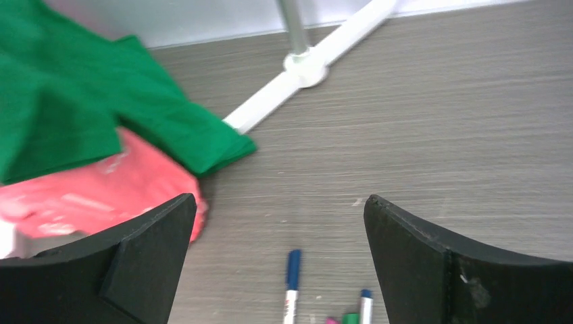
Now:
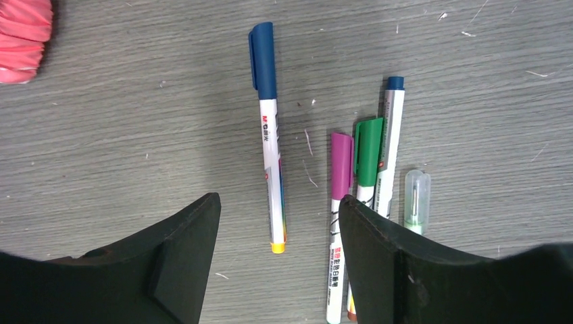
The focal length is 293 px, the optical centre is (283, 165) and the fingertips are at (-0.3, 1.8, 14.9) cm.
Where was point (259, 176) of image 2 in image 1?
out of view
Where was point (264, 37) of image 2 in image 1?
[296, 256]
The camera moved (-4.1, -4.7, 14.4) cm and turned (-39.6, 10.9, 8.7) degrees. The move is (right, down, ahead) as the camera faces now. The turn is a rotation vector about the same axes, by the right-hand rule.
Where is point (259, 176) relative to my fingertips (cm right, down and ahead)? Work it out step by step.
Same point in image 1: out of view, so can't triangulate
Depth: about 19.0 cm
Right of the camera = (x - centre x) * depth / focal length = (259 - 283) * 19.0 / 293 = -1.6 cm
Down from the camera = (y - centre y) * depth / focal length = (176 - 165) * 19.0 / 293 = 0.7 cm
From the fingertips = (right, down, depth) - fingertips = (-1.6, 0.7, 19.0) - (-0.3, 1.8, 14.9) = (-1.3, -1.1, 4.1) cm
Between the fingers? no
